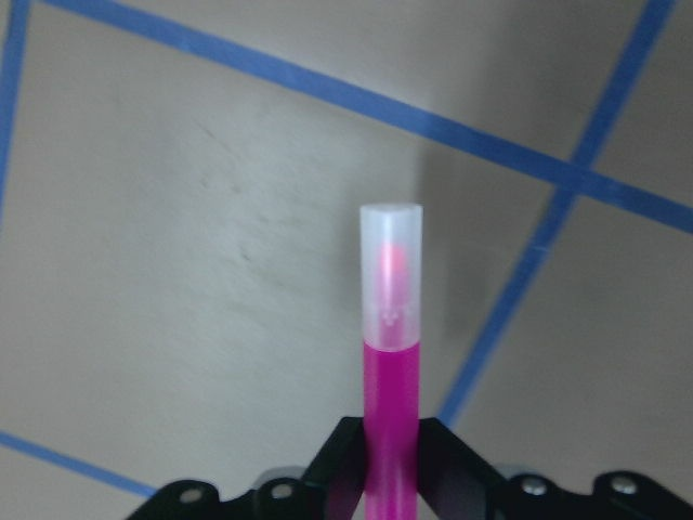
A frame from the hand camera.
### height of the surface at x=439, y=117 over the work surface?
0.0 cm.

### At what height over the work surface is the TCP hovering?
8.5 cm.

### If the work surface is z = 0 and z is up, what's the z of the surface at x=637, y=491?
13.4 cm.

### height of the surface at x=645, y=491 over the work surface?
13.4 cm.

